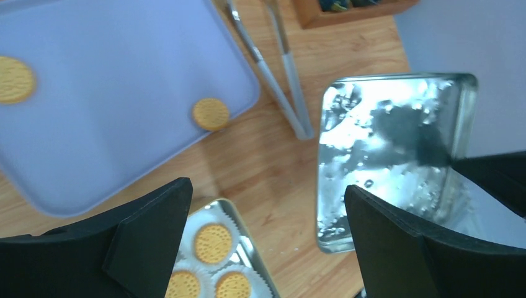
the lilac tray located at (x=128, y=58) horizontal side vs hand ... Left.
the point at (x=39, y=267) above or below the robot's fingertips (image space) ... Below.
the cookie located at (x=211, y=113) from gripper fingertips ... 0.23 m.
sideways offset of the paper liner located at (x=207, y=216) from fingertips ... Left: 0.08 m.
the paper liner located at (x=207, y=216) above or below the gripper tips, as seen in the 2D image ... Below.
